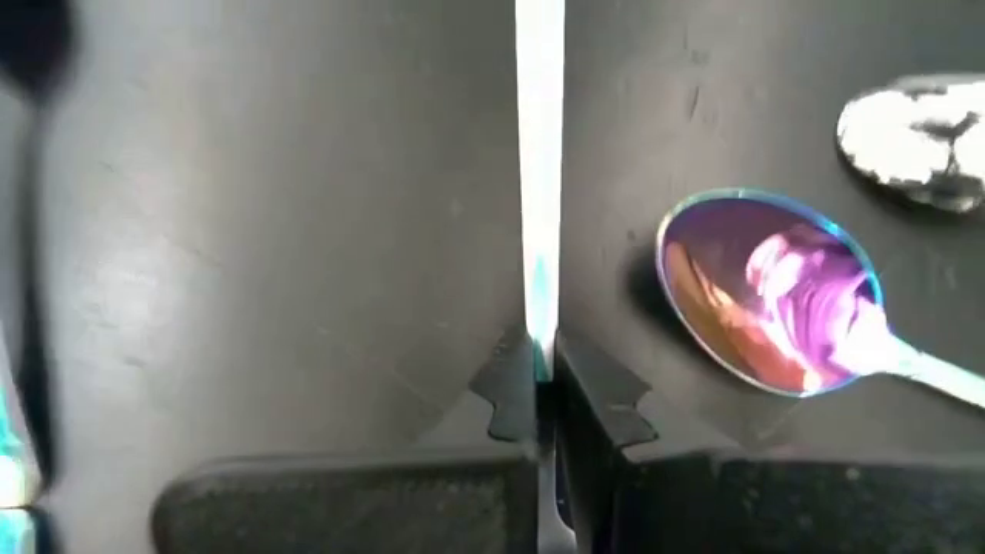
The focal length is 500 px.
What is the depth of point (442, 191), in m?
0.142
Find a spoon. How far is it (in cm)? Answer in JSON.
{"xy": [764, 270], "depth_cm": 10.2}
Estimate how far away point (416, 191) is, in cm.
14.3
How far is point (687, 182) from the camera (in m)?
0.133
